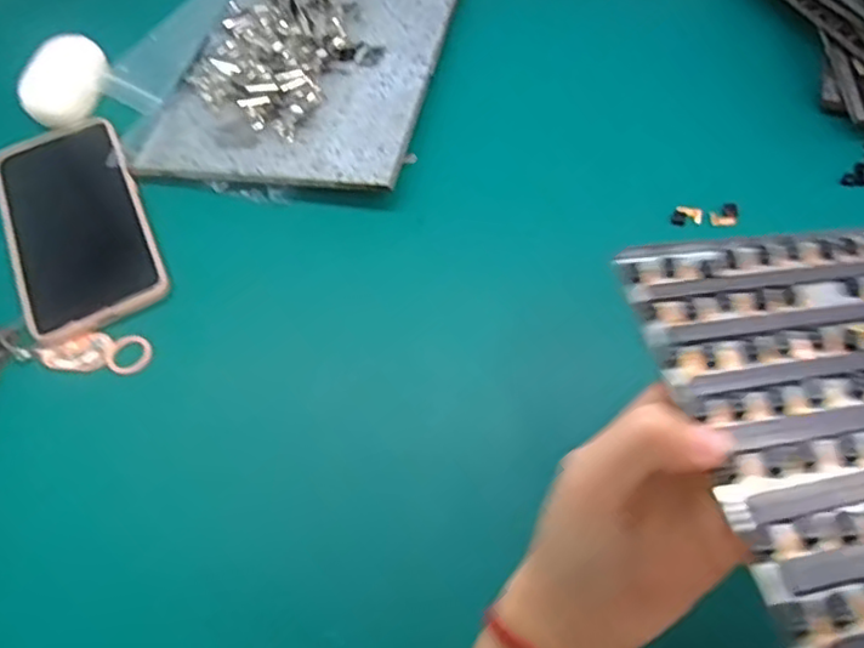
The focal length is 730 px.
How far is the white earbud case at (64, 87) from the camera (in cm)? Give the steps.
Opposite edges: (65, 33), (65, 130)
Real size ~ 6.8 cm
Size in the image = 130 - 33 = 97 px
Depth = focal length * real size / size in the image = 730 * 6.8 / 97 = 51.2 cm
